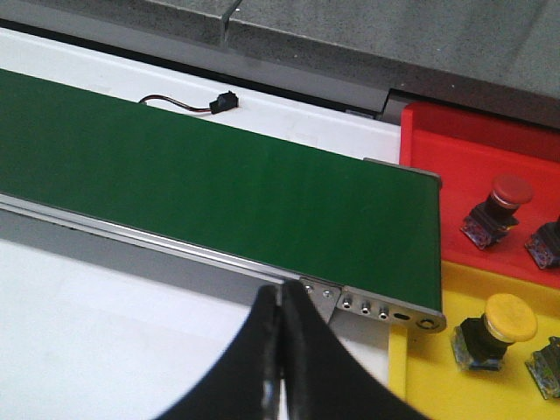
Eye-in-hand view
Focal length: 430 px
Prompt: Which one's closer to my fingers, the red button seen at (512, 188) or the yellow button seen at (510, 318)?
1: the yellow button
2: the red button
Response: 1: the yellow button

